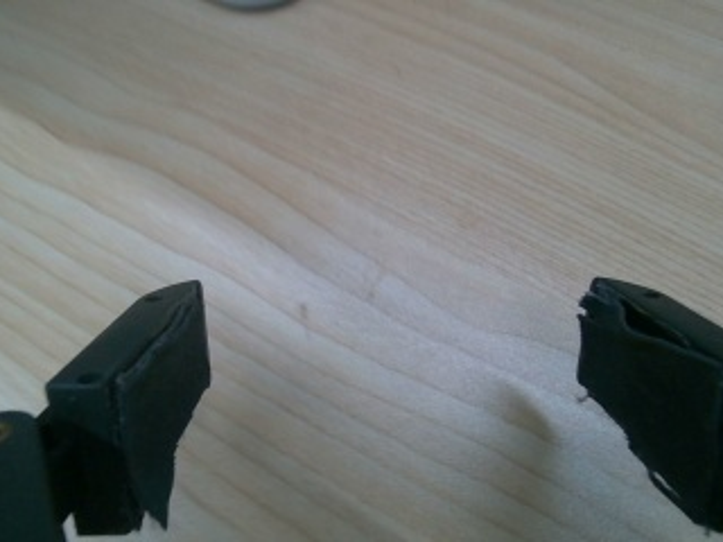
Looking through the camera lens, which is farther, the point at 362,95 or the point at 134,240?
the point at 362,95

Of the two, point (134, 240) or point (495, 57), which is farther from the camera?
point (495, 57)

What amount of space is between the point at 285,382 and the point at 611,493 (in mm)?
73

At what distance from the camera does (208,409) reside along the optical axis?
0.356 ft

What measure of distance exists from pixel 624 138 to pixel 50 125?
0.182 metres

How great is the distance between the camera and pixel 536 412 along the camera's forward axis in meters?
0.111

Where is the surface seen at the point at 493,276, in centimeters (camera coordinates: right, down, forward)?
(3.5, 0.2, 12.9)

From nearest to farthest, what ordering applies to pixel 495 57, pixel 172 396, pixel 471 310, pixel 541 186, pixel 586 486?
pixel 172 396, pixel 586 486, pixel 471 310, pixel 541 186, pixel 495 57

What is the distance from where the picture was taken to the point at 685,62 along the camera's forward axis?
18.0 centimetres

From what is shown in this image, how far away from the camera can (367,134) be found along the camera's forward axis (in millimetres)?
155

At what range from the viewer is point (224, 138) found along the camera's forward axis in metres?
0.151

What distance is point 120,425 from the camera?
6.1 cm

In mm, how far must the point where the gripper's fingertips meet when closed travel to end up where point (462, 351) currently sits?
21

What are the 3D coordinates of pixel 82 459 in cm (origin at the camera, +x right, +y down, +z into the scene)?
(-3.6, 2.4, 6.2)

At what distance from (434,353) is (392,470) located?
29mm

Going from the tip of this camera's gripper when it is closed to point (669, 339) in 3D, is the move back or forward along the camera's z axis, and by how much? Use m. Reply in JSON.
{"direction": "back", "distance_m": 0.037}

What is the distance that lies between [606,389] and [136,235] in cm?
11.7

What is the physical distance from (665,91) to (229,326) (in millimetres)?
166

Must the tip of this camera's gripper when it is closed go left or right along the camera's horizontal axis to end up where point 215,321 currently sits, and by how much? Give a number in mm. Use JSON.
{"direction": "left", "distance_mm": 42}

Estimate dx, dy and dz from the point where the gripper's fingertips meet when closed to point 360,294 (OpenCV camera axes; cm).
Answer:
(-0.7, -0.3, 1.3)

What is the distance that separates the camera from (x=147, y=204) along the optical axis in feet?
0.448

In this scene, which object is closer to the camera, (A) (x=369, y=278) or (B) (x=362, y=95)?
(A) (x=369, y=278)

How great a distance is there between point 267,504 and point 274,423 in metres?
0.016

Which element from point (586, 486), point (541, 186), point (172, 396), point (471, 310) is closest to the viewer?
point (172, 396)

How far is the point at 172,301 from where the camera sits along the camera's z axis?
0.279ft

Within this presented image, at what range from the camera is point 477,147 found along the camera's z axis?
153 millimetres

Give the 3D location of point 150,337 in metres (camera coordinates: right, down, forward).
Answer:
(-0.032, 0.010, 0.073)
